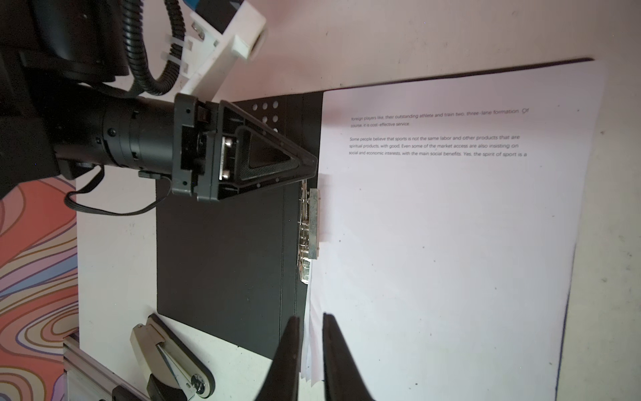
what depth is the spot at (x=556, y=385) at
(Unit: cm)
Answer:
18.1
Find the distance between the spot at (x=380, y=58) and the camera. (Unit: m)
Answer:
0.222
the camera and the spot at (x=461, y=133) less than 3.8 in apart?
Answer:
No
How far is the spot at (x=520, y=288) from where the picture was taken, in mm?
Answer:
187
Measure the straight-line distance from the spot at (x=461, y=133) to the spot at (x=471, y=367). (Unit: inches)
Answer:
7.8
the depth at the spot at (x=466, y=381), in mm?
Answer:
204
